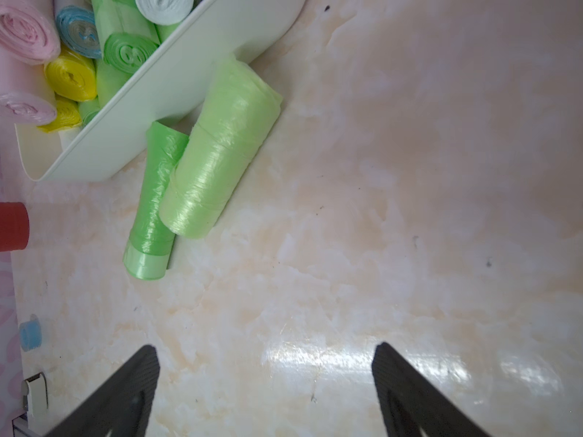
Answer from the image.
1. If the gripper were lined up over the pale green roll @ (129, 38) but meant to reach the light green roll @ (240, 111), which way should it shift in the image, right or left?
right
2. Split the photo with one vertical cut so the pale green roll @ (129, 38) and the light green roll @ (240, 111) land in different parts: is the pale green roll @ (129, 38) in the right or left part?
left
